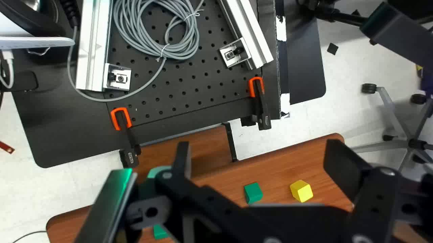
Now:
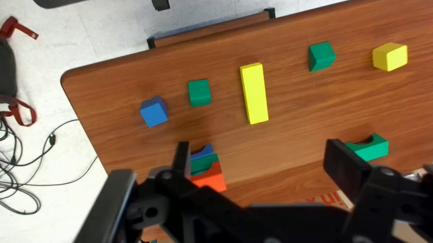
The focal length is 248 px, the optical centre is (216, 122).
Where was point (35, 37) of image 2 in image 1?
[10, 152]
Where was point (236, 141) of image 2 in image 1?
out of view
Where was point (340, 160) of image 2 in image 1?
on the gripper
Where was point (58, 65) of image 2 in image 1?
[28, 178]
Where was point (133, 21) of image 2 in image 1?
hidden
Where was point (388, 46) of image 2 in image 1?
[298, 183]
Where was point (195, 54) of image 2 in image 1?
hidden
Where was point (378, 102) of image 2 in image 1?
hidden
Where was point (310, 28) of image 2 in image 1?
[243, 174]
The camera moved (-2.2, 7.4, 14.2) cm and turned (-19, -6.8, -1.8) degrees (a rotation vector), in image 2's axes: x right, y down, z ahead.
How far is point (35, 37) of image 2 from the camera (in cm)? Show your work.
In image 1: (10, 152)
Lens distortion: small
Without the rotation = (10, 152) rotated by (19, 6.8, 1.8) degrees = (53, 64)
Shift in y = 64 − 37 = 27 px
Pixels from centre = 64 − 122 = -58 px
Depth = (focal length × move down − pixels from centre × move ahead) / shift = (248 × 7.4 − (-58) × 14.2) / 27 = (1835.2 − (-823.6)) / 27 = 2658.8 / 27 = 98.5 cm
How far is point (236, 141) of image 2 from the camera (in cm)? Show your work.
In image 1: out of view, so can't triangulate
Depth by eye ≈ 41.9 cm
